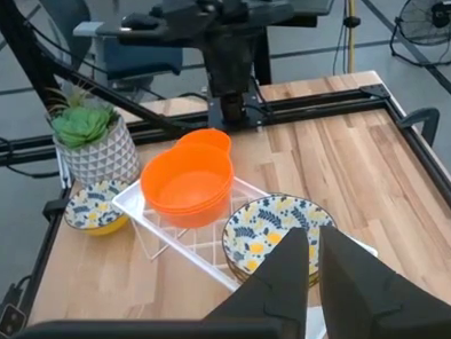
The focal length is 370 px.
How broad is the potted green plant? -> 12.6 centimeters
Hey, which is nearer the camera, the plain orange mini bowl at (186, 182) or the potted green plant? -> The plain orange mini bowl
